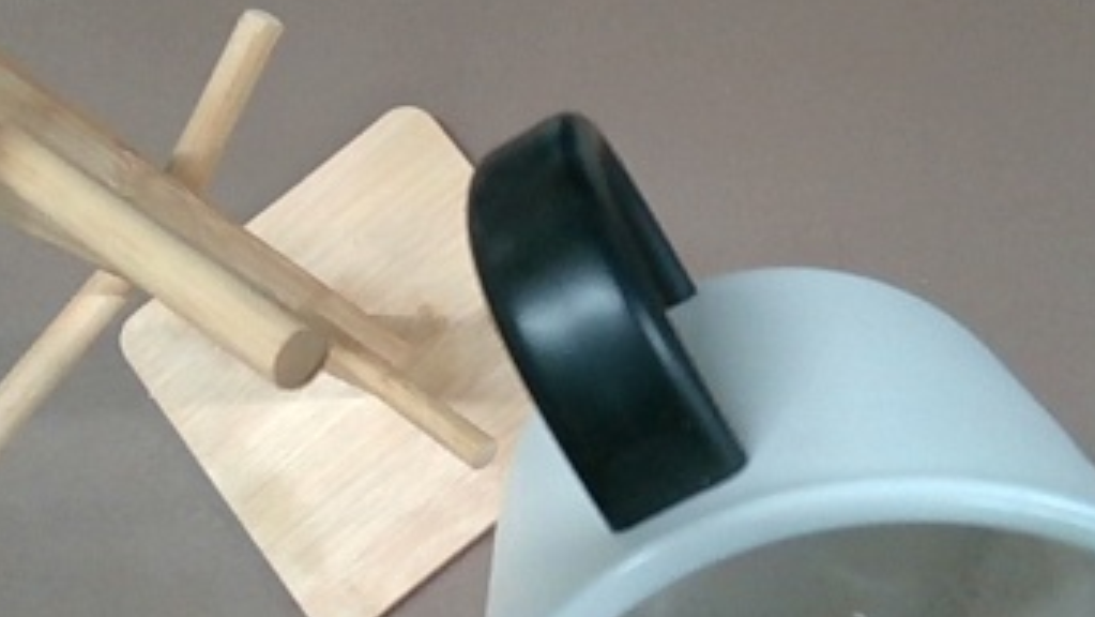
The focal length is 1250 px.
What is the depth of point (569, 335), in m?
0.111
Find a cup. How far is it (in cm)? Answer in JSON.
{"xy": [820, 576], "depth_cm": 20.2}
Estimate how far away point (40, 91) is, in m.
0.213
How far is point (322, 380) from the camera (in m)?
0.495
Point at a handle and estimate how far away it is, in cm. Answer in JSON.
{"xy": [579, 265], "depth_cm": 11.1}
